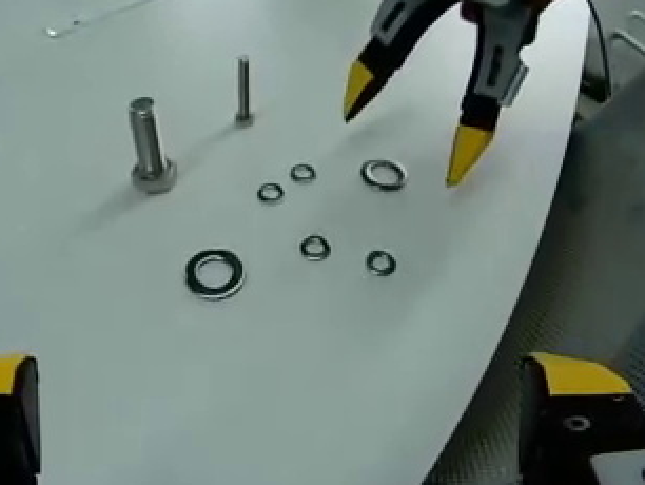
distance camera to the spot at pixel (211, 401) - 21 centimeters
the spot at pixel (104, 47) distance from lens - 44 centimeters
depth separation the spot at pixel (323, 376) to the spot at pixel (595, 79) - 106 centimeters
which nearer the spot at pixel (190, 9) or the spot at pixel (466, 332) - the spot at pixel (466, 332)
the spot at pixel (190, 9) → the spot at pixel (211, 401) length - 52 centimeters
